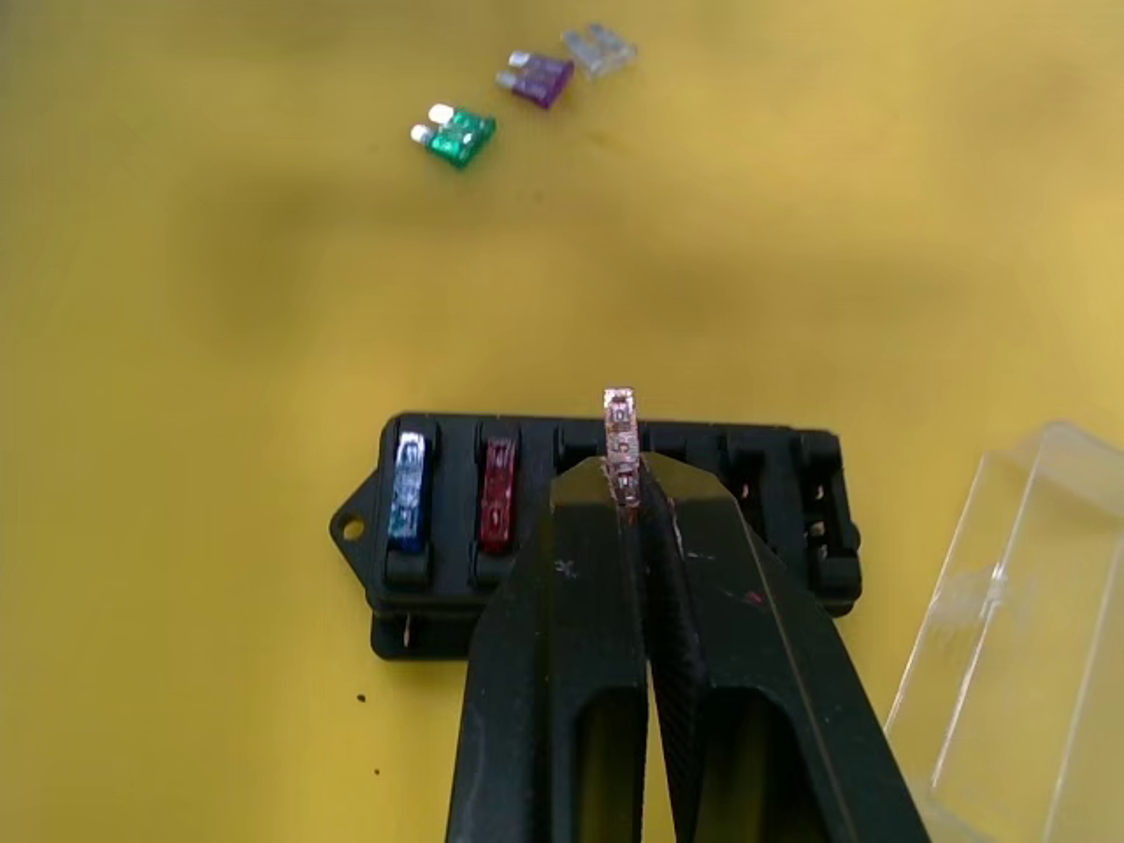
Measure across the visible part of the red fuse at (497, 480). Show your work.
Physical size ≈ 2.2 cm
Edges: (492, 551), (501, 438)
Size in pixels = √((501 - 492)² + (551 - 438)²) = 113 px
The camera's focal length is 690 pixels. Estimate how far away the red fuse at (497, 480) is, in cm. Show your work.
Depth = focal length · physical size / size in pixels = 690 · 2.2 / 113 = 13.4 cm
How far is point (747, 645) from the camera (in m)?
0.062
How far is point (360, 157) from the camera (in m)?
0.183
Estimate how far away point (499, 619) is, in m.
0.066
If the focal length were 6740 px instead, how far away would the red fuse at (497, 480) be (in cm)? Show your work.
Depth = focal length · physical size / size in pixels = 6740 · 2.2 / 113 = 131.2 cm
